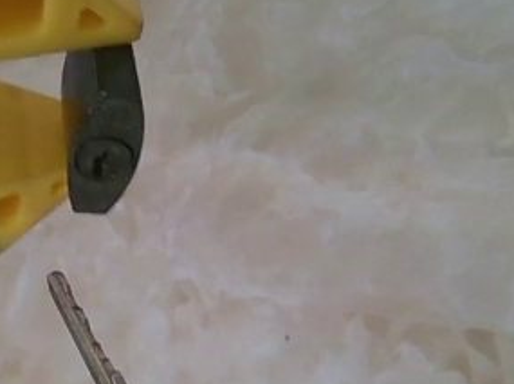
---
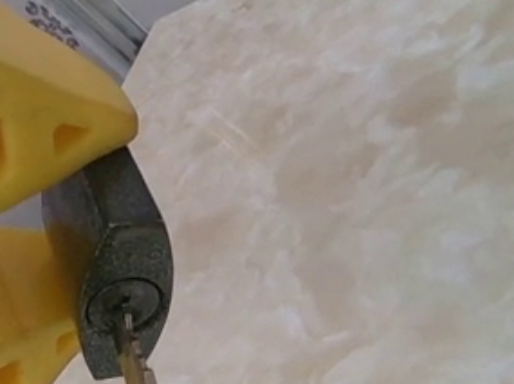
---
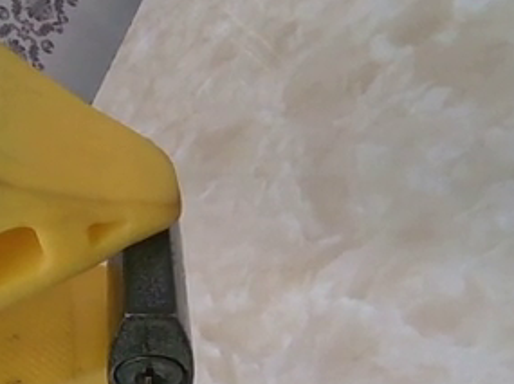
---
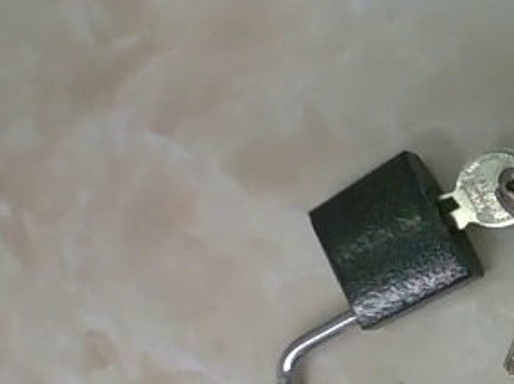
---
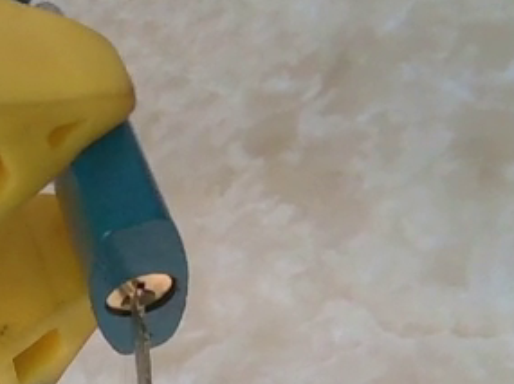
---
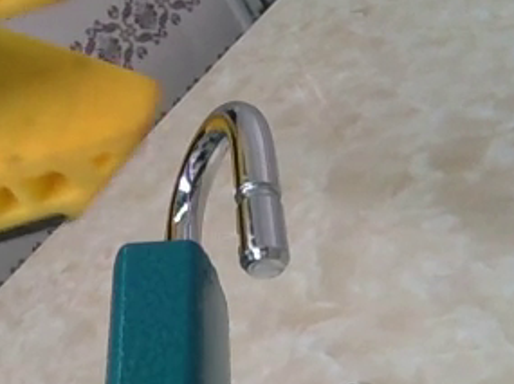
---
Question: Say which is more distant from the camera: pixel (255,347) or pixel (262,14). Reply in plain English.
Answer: pixel (262,14)

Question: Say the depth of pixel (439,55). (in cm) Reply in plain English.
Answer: About 58.8 cm.

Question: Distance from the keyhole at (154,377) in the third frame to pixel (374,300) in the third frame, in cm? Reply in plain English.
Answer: ~23.5 cm

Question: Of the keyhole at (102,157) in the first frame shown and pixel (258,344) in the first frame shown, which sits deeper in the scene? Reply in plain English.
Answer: The farther one is pixel (258,344) in the first frame shown.

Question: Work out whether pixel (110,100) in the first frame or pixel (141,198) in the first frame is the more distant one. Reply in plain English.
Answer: Looks like pixel (141,198) in the first frame.

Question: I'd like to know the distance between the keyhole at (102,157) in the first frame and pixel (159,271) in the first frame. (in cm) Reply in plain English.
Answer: It comes to 20.9 cm.

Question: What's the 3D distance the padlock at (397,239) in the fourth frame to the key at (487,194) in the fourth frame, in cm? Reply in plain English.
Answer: Around 2.1 cm.

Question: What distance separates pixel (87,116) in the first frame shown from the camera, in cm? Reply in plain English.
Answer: I'd estimate 12.5 cm.

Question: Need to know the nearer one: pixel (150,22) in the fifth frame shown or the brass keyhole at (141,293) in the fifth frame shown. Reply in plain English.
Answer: The brass keyhole at (141,293) in the fifth frame shown is closer to the camera.

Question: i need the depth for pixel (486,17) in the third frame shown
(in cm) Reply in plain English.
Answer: 38.0 cm or so.

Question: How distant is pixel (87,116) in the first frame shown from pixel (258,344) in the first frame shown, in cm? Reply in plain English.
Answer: I get 18.0 cm.

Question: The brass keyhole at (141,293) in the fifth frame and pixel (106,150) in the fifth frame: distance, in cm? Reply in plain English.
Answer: About 2.3 cm, straight-line.

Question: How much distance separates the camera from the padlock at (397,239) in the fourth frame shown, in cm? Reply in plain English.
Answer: Roughly 16.3 cm from the viewpoint.

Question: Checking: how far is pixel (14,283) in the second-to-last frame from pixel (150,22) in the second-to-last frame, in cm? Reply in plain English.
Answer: They're about 50.0 cm apart.

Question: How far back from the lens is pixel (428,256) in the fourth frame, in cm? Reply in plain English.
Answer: It's about 16.0 cm away.

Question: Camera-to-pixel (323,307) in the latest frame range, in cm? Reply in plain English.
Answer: That's 44.8 cm.

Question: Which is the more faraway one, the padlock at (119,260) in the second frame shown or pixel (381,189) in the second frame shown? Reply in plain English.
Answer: Pixel (381,189) in the second frame shown, it's more distant.

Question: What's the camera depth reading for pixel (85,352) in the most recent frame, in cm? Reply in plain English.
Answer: Around 52.7 cm.

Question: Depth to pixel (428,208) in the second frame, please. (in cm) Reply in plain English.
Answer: Pixel (428,208) in the second frame sits about 34.0 cm away.

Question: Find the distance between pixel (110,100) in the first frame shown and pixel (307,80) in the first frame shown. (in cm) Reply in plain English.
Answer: That's roughly 22.7 cm.

